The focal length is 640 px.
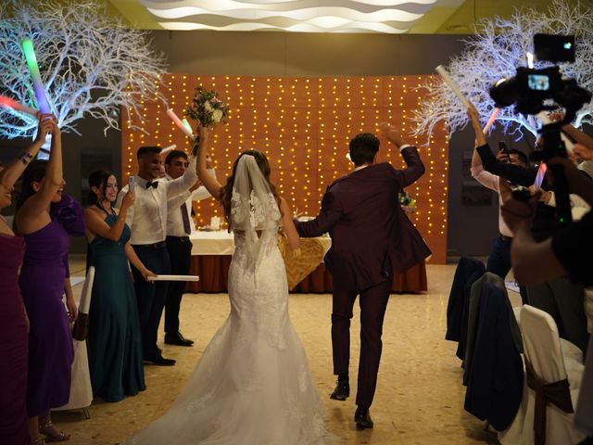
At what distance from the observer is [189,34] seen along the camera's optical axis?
12531mm

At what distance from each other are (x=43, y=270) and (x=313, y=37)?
10.2m

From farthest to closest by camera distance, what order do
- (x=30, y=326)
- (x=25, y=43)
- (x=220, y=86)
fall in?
(x=220, y=86) → (x=30, y=326) → (x=25, y=43)

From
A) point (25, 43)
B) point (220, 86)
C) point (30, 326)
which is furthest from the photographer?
point (220, 86)

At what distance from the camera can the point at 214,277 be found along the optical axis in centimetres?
870

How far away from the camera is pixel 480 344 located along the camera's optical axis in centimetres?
348

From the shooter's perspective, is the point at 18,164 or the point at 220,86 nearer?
the point at 18,164

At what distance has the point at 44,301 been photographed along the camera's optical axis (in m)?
3.46

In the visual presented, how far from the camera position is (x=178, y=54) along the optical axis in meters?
12.5

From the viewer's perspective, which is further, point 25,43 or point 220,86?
point 220,86

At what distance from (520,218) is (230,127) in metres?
10.4

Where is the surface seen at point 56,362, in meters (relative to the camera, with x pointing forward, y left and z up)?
(3.52, 1.33, -0.77)

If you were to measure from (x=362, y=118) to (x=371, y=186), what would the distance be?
8.37 m

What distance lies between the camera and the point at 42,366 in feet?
11.4

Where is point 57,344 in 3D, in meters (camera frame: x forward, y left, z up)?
(3.52, 1.32, -0.67)

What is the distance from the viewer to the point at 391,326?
6785 millimetres

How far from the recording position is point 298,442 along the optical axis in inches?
134

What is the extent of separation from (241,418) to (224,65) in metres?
10.2

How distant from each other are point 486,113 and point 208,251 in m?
5.67

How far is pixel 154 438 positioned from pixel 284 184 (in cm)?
882

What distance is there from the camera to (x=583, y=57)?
33.8ft

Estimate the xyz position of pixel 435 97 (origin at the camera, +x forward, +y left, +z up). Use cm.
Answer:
(1174, -257, 230)
